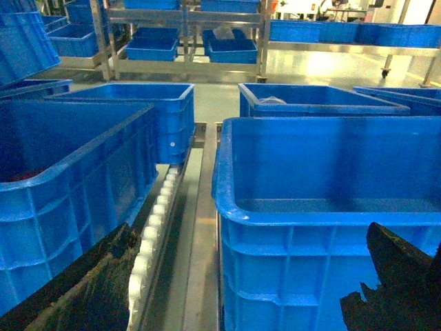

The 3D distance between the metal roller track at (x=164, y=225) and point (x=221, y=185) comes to 28.7 cm.
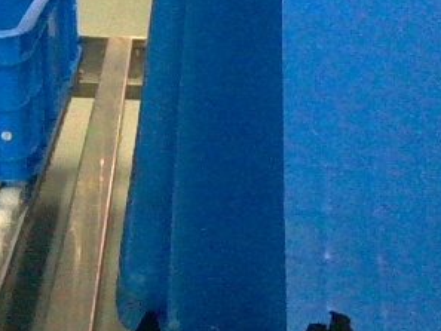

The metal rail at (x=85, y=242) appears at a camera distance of 49.1 cm.
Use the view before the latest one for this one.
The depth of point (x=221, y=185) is 22.7 cm.
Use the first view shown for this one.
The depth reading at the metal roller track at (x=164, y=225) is 48.2 cm.
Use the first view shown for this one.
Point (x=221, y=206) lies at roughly 19.6 cm from the camera.
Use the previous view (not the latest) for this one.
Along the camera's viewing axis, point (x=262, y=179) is 50.9 cm out.
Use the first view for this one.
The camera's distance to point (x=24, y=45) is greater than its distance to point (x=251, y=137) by 32.2 cm.
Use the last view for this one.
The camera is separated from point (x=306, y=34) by 30.7 cm.
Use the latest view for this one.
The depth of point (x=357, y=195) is 26.7 cm.
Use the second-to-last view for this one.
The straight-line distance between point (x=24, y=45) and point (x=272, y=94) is 78.5 cm.
